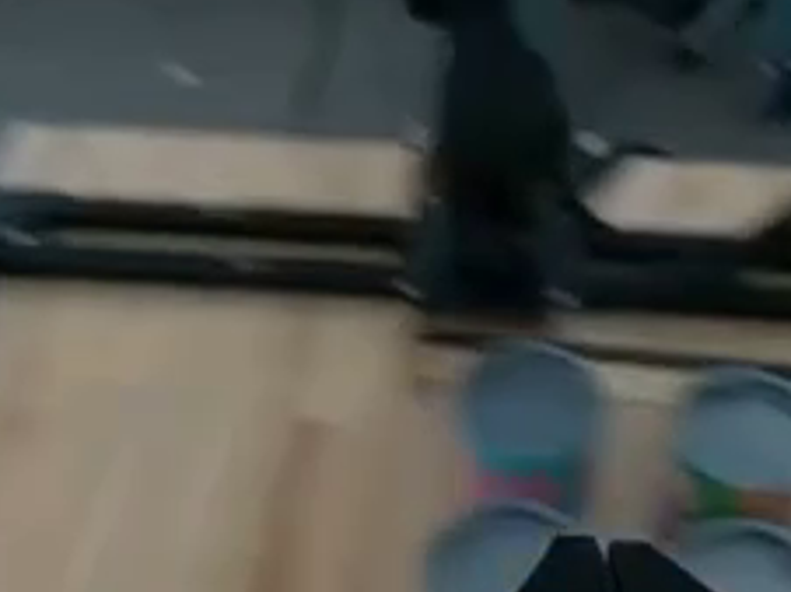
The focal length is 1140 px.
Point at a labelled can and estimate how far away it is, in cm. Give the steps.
Pixel: (530, 404)
Edge pixels: (462, 411), (596, 436)
Apparent span = sqrt((596 - 462)**2 + (436 - 411)**2) = 136 px
Actual span ~ 5.6 cm
Distance from the camera = focal length * actual span / apparent span = 1140 * 5.6 / 136 = 46.9 cm
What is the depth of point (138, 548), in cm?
65.9
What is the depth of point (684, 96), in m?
2.67
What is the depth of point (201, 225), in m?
0.85
